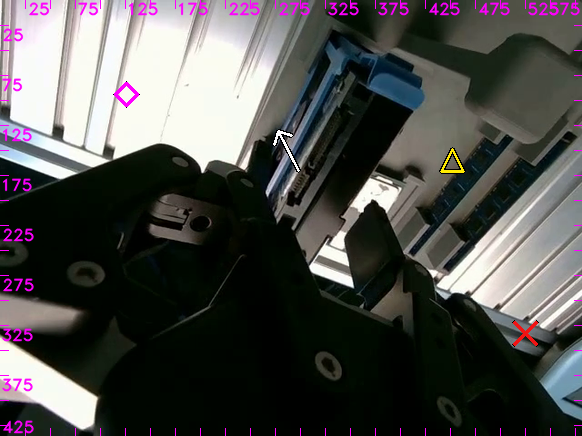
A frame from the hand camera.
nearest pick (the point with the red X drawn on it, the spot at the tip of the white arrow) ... the spot at the tip of the white arrow
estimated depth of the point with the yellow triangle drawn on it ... 28.1 centimeters
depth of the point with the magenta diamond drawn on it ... 26.5 centimeters
